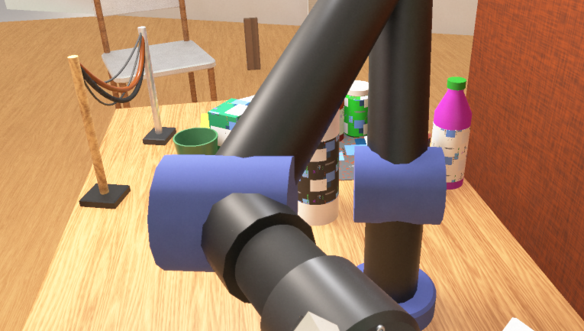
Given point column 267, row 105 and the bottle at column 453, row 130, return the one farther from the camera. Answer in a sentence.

Between point column 267, row 105 and the bottle at column 453, row 130, the object deeper in the scene is the bottle at column 453, row 130.

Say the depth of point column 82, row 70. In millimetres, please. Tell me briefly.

Point column 82, row 70 sits 856 mm from the camera.

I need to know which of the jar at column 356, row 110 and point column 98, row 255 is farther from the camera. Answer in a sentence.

Between point column 98, row 255 and the jar at column 356, row 110, the one that lies farther from the camera is the jar at column 356, row 110.

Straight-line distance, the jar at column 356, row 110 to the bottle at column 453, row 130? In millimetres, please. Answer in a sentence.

The distance from the jar at column 356, row 110 to the bottle at column 453, row 130 is 257 mm.

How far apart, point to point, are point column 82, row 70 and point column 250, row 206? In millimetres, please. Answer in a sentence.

Between point column 82, row 70 and point column 250, row 206, the distance is 618 mm.

